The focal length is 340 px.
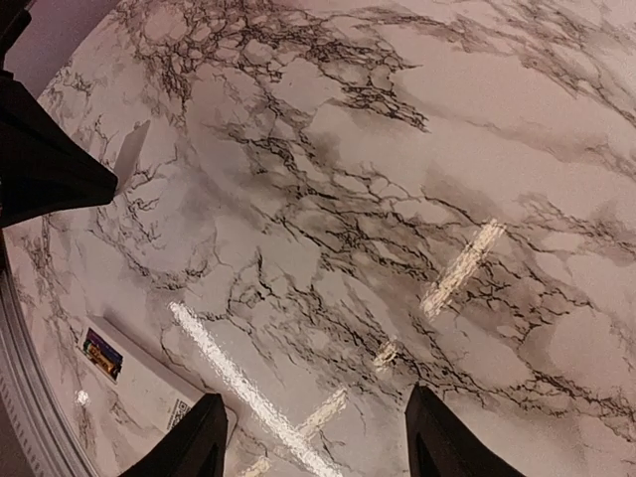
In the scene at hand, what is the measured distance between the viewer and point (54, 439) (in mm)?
234

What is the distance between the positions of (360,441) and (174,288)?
160 millimetres

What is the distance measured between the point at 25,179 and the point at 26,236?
28.1 centimetres

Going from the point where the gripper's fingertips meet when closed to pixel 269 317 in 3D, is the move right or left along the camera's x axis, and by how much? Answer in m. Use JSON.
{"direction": "left", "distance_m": 0.027}

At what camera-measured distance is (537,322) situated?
0.16 metres

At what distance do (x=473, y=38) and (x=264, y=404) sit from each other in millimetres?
299

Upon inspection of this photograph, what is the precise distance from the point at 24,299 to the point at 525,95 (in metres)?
0.51

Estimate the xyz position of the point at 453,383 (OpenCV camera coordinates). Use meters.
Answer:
(0.078, 0.080, 0.164)

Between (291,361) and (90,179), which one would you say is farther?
(291,361)

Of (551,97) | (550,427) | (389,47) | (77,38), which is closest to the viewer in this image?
(550,427)

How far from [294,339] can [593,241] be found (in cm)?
19.2

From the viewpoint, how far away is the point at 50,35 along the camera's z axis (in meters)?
0.40

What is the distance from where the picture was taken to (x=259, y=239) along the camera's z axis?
0.22 meters

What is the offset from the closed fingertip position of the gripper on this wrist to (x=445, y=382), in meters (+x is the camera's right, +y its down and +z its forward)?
(0.072, 0.028, 0.072)

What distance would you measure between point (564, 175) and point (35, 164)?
0.927 ft

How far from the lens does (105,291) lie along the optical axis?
0.822ft

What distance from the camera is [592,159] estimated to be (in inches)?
6.57

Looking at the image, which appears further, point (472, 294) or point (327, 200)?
point (327, 200)

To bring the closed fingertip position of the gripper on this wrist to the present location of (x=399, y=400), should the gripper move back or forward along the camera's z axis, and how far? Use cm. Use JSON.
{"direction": "forward", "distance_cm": 7.6}

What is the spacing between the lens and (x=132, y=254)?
25.0 centimetres

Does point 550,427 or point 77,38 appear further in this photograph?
point 77,38

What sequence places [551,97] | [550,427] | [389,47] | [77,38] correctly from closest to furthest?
[550,427], [551,97], [389,47], [77,38]

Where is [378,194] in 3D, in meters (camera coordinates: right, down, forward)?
(0.041, -0.026, 0.205)

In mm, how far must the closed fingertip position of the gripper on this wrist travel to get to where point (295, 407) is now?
105

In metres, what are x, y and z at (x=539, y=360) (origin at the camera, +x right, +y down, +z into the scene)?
(0.127, 0.069, 0.152)

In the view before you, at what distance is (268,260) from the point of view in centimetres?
21.4

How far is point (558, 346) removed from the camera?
150 millimetres
